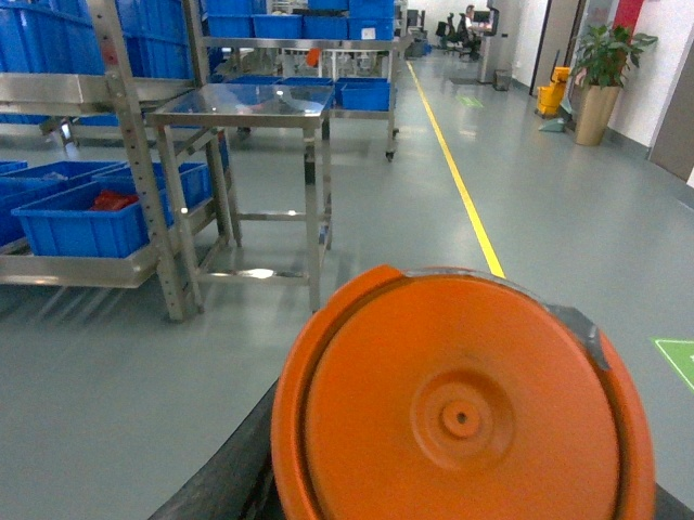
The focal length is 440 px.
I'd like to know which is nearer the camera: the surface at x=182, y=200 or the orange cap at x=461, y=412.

Checking the surface at x=182, y=200 against the orange cap at x=461, y=412, the one with less depth is the orange cap at x=461, y=412.

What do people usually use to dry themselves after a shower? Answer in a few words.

A bath towel

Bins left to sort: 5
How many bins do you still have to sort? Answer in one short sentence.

I have 5 bins left to sort.

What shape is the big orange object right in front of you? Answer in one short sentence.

It is round.

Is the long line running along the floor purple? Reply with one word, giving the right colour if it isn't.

Yellow

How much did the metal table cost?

Can't tell from the image

